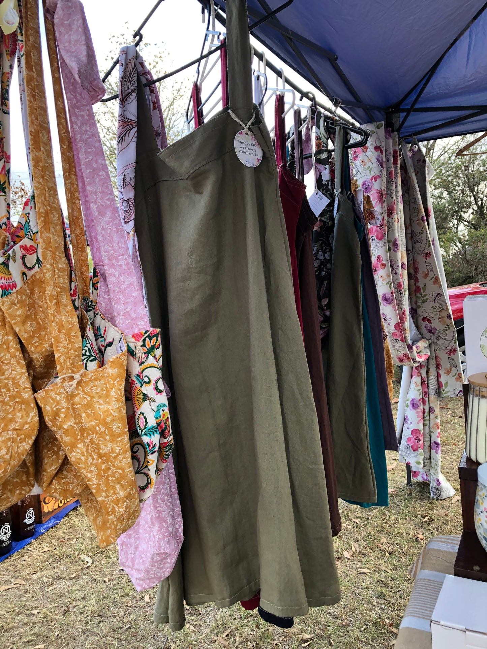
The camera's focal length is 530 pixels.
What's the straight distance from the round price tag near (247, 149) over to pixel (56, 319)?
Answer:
Roughly 40.3 cm.
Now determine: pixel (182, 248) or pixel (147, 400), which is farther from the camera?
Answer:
Pixel (182, 248) is further.
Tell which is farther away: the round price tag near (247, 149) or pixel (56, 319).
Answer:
The round price tag near (247, 149), it's more distant.
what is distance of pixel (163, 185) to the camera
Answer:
88.5 cm or so.
